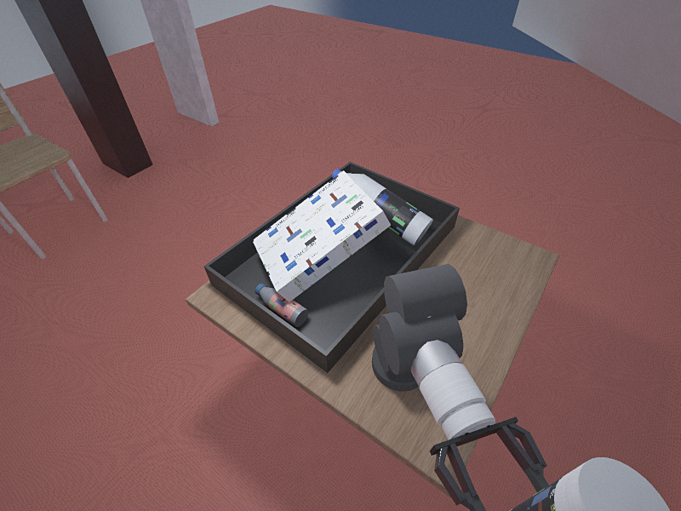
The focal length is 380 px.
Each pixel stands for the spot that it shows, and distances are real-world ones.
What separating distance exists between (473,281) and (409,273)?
46.8 cm

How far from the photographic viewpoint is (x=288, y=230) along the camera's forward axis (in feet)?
3.094

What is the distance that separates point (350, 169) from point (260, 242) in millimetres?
461

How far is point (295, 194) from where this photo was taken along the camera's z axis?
8.156ft

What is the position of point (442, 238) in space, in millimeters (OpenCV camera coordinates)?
(294, -48, 1083)

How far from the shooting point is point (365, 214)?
0.856m

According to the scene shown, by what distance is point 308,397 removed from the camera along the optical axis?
60.62 inches

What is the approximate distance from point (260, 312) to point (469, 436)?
1.730ft

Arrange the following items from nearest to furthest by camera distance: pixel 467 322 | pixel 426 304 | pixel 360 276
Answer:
1. pixel 426 304
2. pixel 467 322
3. pixel 360 276

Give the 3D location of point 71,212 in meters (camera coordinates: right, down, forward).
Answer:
(-1.712, -0.273, 2.384)

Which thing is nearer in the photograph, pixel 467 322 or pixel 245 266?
pixel 467 322

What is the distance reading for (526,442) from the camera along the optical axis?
489mm

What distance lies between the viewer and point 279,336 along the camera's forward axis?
34.64 inches

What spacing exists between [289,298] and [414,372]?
0.409 meters

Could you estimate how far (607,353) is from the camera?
1662 millimetres

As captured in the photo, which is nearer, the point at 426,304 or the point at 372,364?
the point at 426,304

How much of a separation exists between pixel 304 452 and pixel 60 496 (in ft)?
2.799

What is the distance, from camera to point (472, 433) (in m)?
0.481

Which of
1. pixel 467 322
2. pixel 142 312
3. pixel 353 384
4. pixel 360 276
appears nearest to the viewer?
pixel 353 384

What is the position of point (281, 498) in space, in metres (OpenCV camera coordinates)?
(-0.204, 0.839, 1.295)

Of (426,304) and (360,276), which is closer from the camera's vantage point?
(426,304)

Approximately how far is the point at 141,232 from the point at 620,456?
2540 mm

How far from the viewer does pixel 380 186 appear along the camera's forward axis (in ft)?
3.413
